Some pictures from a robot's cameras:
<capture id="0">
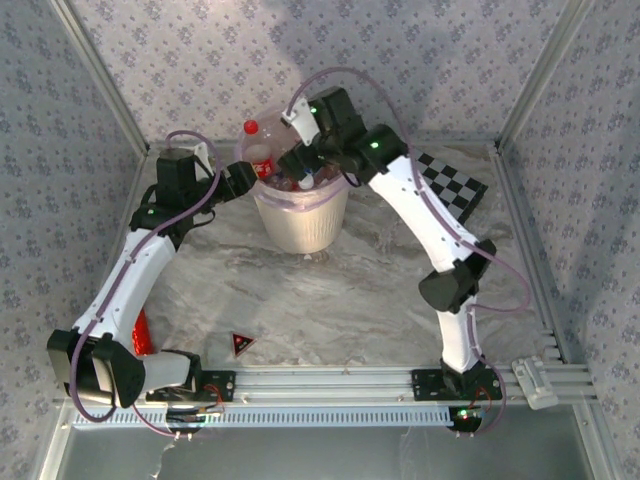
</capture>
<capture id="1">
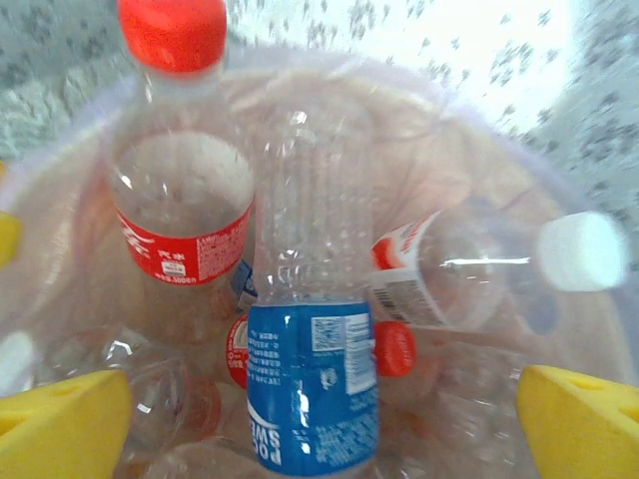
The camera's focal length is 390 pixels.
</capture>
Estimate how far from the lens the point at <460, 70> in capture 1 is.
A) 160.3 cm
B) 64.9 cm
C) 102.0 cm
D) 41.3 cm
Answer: D
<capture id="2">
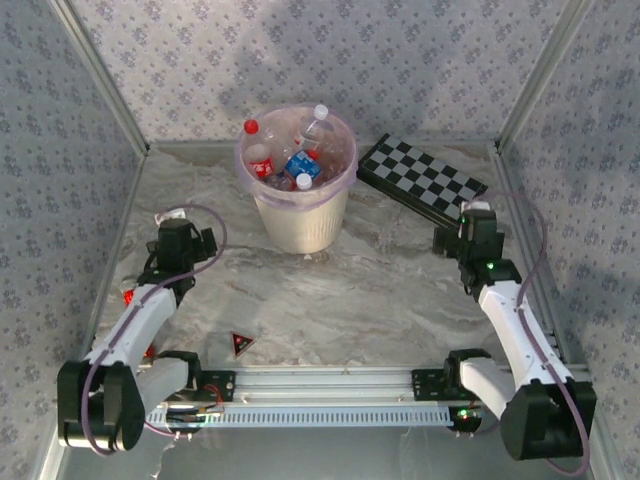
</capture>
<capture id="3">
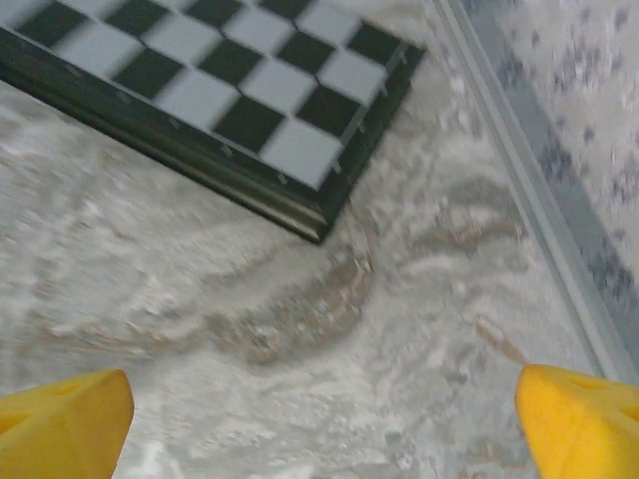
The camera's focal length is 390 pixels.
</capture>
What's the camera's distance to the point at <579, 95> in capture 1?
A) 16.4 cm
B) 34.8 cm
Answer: B
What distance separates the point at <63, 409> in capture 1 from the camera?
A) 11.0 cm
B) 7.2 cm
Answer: B
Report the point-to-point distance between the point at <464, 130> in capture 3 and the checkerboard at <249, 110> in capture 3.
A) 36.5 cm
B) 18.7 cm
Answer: B
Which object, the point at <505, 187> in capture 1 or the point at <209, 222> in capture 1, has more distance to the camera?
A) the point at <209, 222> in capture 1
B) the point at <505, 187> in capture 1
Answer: B
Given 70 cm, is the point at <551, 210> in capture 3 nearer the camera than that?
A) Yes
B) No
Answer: A
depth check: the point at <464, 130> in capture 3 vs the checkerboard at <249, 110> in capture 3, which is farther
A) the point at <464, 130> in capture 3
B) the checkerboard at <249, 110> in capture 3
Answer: A
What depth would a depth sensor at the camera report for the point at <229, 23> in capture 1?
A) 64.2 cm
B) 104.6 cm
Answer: A
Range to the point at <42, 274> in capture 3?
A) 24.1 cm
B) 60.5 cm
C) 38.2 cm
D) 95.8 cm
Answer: A
